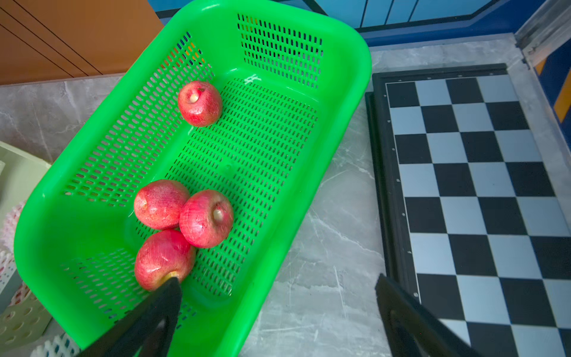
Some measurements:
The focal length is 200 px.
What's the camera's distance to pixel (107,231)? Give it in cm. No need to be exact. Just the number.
27
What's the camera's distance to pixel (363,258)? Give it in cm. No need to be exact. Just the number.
24
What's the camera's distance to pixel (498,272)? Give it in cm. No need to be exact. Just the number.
19
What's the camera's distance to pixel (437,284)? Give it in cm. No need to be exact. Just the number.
19
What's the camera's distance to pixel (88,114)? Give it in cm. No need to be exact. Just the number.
38
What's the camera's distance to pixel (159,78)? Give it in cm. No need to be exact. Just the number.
27
